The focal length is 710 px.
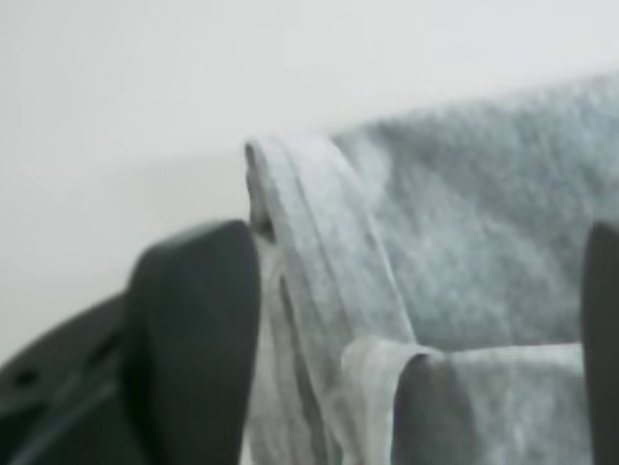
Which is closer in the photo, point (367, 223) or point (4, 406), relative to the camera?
point (4, 406)

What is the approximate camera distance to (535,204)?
0.535 feet

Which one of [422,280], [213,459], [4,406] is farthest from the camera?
[422,280]

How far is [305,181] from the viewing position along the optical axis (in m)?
0.167

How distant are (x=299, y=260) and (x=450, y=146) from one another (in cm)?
4.5

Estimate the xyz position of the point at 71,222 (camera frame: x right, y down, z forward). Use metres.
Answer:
(-0.060, -0.002, 0.201)

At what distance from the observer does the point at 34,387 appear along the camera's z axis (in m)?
0.081

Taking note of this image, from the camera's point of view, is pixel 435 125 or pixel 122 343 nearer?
pixel 122 343

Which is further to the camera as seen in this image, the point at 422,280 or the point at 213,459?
the point at 422,280

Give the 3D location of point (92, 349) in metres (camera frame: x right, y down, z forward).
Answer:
(-0.024, 0.014, 0.086)

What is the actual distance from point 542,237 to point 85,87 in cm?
12.2

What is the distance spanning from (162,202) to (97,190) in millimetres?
18

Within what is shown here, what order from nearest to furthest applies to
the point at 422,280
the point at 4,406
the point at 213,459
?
the point at 4,406, the point at 213,459, the point at 422,280

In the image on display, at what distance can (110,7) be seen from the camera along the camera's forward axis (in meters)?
0.197

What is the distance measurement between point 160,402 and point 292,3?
0.123 meters

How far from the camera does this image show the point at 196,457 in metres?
0.094

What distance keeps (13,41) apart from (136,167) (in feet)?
0.149

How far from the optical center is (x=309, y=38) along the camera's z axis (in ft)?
0.596

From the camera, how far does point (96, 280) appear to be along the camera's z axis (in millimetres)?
199

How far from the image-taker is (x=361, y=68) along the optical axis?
0.178 meters

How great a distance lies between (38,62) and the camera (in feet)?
0.665

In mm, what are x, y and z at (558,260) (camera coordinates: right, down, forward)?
(59, 6, 162)

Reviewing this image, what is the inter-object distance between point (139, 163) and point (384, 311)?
2.96 inches
